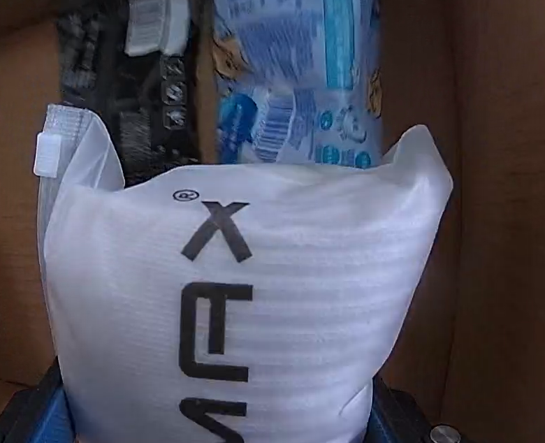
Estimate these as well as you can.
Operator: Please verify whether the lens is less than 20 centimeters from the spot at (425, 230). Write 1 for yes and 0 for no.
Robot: 1
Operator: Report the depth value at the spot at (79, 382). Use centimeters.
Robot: The camera is 8.7 centimeters from the spot at (79, 382).
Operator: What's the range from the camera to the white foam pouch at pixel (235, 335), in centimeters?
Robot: Maybe 7.8 centimeters.
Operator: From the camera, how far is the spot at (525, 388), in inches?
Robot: Maybe 4.0 inches.
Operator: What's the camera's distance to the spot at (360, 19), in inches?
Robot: Around 5.6 inches.
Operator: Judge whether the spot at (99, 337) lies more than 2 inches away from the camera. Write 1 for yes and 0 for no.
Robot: 1
